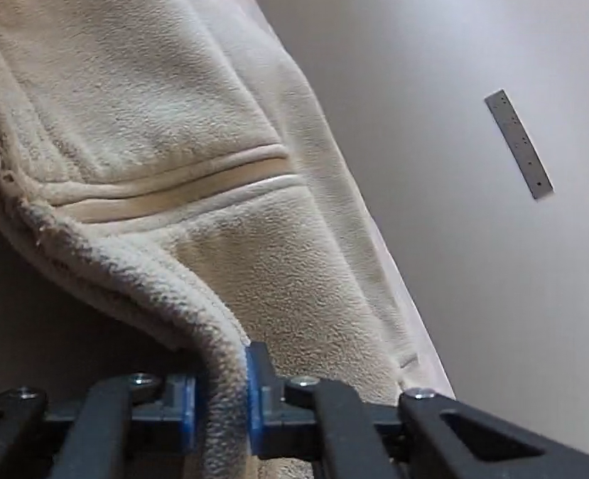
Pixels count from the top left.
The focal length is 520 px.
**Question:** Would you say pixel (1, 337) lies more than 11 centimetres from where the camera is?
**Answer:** Yes

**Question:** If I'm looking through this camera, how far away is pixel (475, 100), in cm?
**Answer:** About 186.0 centimetres

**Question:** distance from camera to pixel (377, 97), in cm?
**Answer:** About 194.2 centimetres

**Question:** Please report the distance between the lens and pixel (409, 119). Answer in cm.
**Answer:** About 192.3 centimetres

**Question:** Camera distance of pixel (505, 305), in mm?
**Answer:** About 1913 millimetres

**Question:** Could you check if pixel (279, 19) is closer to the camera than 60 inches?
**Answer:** No

